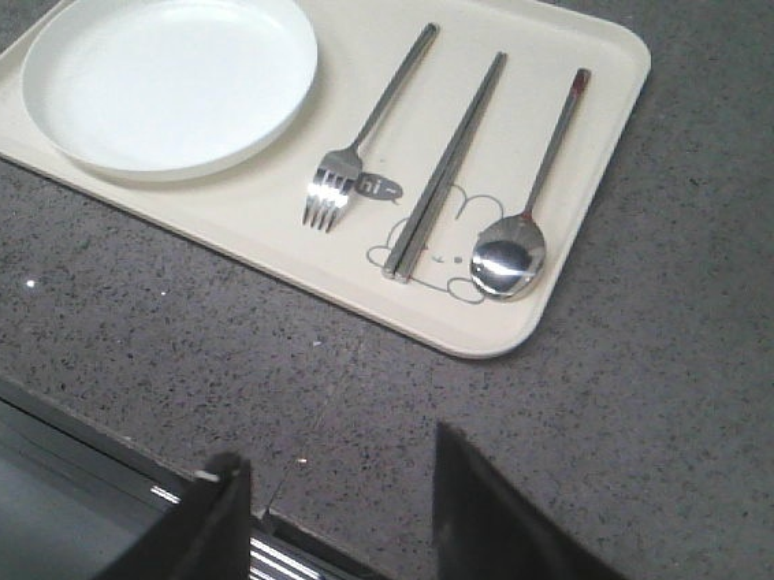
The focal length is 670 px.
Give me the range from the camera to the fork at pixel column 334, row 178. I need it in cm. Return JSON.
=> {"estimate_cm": 37.9}
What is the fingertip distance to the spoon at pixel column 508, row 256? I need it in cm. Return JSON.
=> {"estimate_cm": 25.9}
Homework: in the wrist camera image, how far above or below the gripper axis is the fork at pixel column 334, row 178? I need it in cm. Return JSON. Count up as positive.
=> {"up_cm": 0.9}
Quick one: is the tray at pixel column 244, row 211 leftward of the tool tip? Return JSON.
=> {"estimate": true}
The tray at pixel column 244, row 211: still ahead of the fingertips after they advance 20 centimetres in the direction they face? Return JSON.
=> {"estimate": true}
